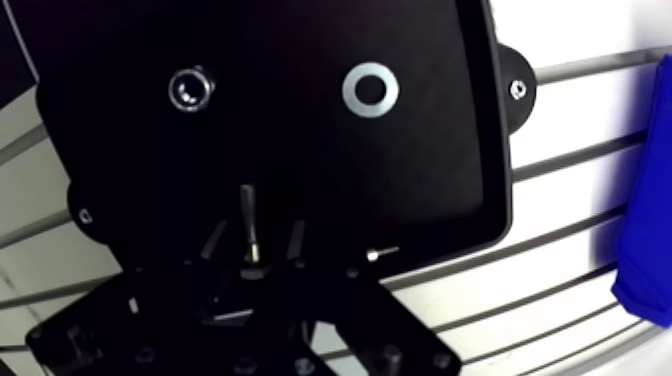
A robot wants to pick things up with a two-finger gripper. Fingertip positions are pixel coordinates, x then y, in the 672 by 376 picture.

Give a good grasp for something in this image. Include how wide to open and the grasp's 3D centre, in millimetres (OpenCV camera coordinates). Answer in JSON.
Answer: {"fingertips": [[165, 46], [224, 126]], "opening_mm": 43, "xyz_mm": [-57, -47, 148]}

